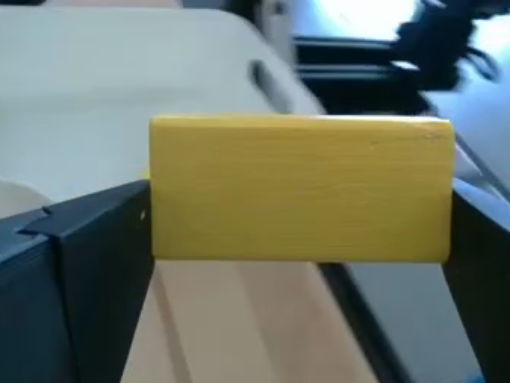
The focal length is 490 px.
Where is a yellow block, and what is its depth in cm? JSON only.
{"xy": [282, 188], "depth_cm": 9.3}
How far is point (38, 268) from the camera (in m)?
0.064
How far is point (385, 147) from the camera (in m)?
0.093
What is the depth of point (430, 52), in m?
0.502
